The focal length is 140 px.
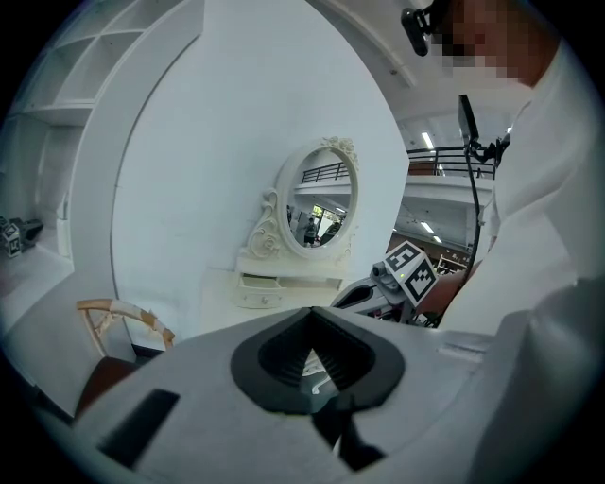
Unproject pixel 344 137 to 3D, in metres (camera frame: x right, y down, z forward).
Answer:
(0.248, -0.692, 0.811)

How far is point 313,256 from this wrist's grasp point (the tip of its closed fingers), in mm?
764

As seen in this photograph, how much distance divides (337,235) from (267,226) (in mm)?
529

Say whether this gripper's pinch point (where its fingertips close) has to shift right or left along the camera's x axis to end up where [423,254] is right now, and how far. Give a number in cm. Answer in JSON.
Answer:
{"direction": "right", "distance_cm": 17.1}

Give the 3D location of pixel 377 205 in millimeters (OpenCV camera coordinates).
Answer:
(616, -313, 1157)

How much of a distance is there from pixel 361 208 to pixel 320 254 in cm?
49.3

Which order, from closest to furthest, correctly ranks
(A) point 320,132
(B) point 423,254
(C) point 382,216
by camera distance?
1. (B) point 423,254
2. (A) point 320,132
3. (C) point 382,216

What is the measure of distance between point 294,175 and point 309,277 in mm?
591

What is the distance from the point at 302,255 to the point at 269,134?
2.216 feet

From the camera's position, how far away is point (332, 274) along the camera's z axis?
889 millimetres

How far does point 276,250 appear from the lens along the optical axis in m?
0.727

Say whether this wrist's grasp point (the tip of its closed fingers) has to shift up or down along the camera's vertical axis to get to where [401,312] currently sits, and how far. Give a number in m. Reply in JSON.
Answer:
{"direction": "down", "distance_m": 0.065}

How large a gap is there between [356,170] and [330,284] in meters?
0.803

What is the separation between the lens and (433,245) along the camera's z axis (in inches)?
199.37

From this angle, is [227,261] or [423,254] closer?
[423,254]

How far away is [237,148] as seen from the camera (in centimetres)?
56.1

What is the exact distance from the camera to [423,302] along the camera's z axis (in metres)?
0.199

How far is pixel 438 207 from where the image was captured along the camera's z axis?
296.1cm

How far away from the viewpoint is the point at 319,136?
0.732m

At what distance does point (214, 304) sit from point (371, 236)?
1.217 meters

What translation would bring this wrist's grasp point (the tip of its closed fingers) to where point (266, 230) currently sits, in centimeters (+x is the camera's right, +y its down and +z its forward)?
(-20.7, -10.7, 56.4)

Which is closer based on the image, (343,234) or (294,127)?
(294,127)

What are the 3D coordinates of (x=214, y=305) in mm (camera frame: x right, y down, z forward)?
(-319, 222, 414)

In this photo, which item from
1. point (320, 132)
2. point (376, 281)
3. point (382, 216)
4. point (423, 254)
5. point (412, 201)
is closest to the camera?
point (423, 254)

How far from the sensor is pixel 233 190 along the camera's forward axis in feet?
1.990

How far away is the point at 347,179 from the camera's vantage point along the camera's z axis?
0.938m
